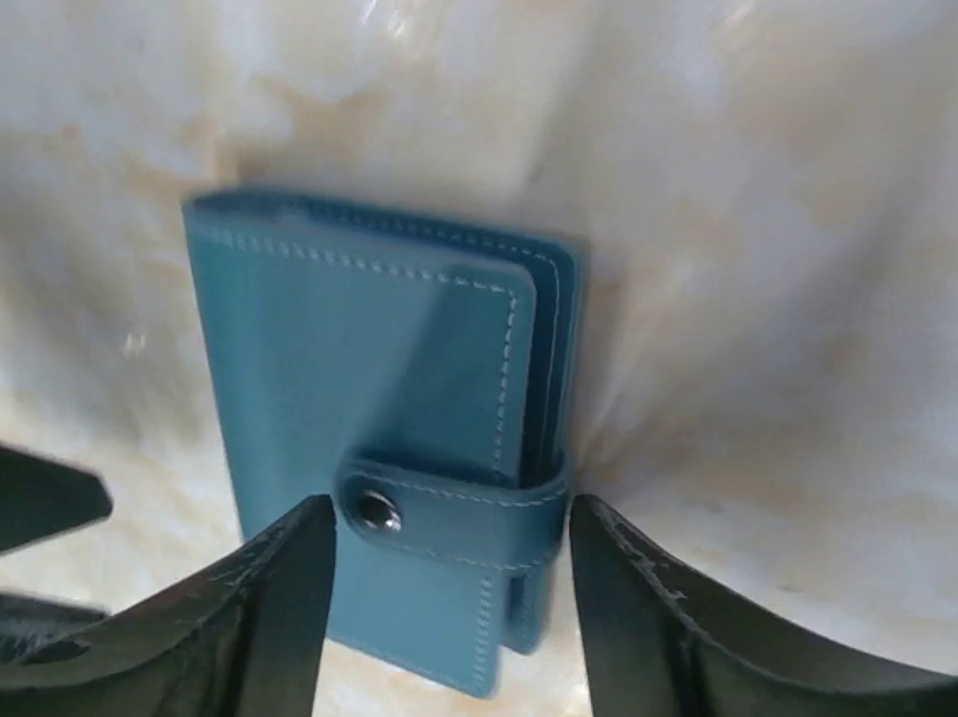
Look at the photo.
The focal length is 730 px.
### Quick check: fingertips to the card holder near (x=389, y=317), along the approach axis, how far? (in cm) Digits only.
1.1

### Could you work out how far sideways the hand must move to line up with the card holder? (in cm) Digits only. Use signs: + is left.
1.0

